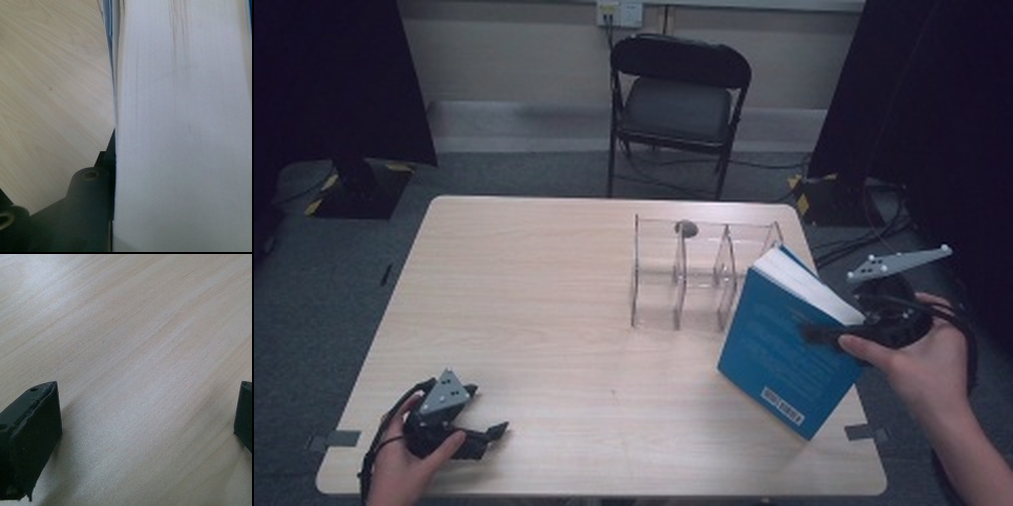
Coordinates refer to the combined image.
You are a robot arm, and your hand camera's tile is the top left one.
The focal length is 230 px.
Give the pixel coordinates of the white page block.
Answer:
(188, 126)

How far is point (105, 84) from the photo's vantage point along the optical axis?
0.367 metres

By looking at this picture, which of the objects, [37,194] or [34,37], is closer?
[37,194]

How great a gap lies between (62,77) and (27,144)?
12.1 cm

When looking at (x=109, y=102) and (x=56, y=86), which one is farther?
(x=56, y=86)

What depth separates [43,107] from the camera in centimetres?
37.3

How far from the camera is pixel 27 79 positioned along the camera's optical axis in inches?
15.74

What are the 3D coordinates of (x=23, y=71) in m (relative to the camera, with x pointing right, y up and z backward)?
(-0.174, 0.095, -0.408)

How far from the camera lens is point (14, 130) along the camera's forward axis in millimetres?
367

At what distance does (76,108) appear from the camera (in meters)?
0.361

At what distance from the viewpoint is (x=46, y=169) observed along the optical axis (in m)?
0.333

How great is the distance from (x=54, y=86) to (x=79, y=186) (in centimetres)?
33.5

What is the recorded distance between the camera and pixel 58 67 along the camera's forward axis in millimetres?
397

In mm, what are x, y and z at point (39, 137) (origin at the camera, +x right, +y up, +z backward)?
(-129, -17, -355)

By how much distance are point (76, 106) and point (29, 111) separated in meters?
0.077

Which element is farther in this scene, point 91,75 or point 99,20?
point 99,20

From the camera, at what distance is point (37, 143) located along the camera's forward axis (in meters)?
0.351

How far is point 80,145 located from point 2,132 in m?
0.129
